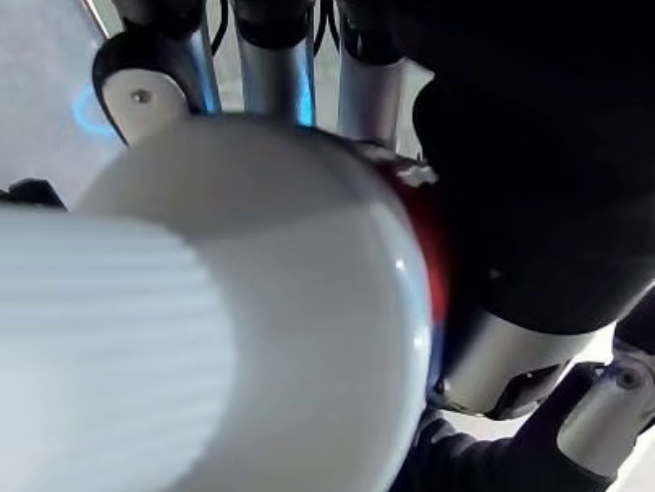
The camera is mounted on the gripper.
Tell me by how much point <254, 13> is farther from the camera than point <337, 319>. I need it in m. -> approximately 0.048 m
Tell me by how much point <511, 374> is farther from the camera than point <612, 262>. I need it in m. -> approximately 0.021 m
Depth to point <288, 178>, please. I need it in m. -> approximately 0.067 m
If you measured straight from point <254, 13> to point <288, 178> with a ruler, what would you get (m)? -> approximately 0.061 m
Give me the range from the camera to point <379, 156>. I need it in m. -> approximately 0.076 m
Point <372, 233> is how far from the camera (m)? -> approximately 0.063 m
